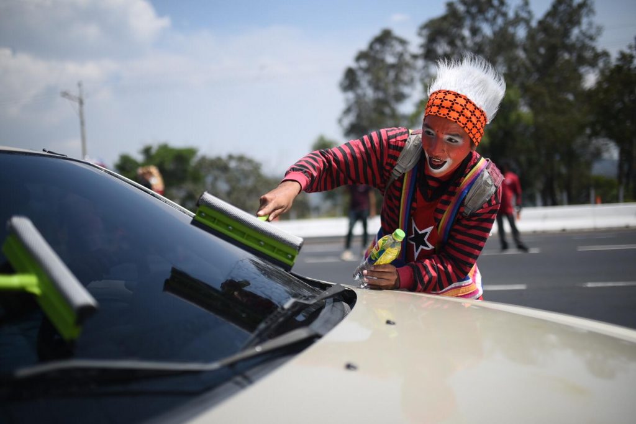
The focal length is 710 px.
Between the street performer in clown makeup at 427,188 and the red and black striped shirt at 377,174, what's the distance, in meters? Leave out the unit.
0.17
